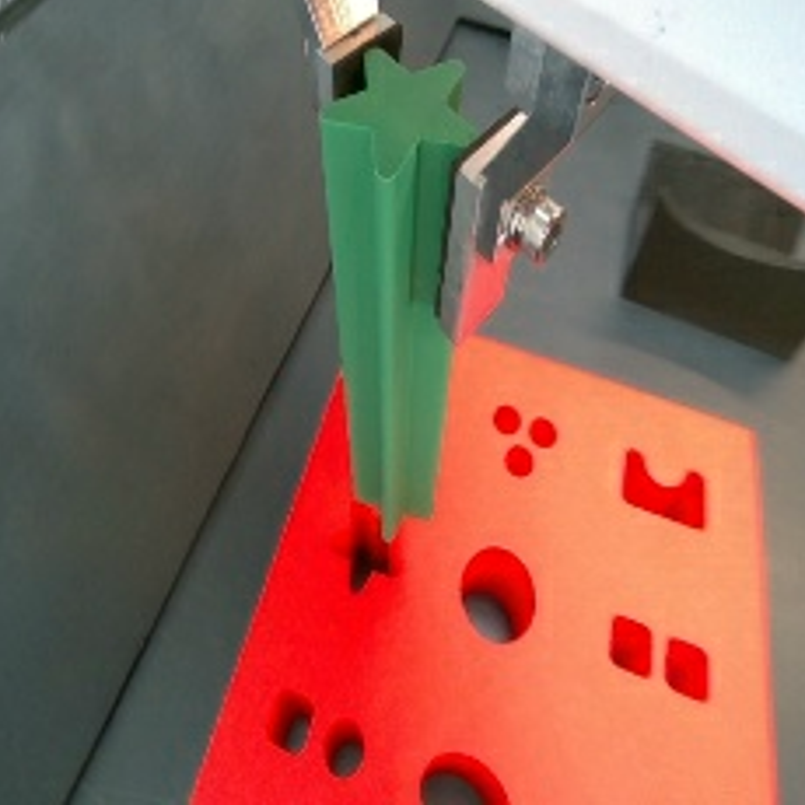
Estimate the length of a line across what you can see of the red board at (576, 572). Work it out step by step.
Real span ≈ 24.1 cm
Endpoints: (271, 572), (764, 572)
Span in pixels = 764 − 271 = 493 px
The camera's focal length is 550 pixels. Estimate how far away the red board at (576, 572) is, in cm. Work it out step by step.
Depth = focal length × real span ÷ span in pixels = 550 × 24.1 ÷ 493 = 26.9 cm
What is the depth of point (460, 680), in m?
0.245
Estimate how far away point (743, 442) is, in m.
0.297
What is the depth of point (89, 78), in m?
0.309
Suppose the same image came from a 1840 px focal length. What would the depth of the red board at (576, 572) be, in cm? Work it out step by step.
Depth = focal length × real span ÷ span in pixels = 1840 × 24.1 ÷ 493 = 89.9 cm
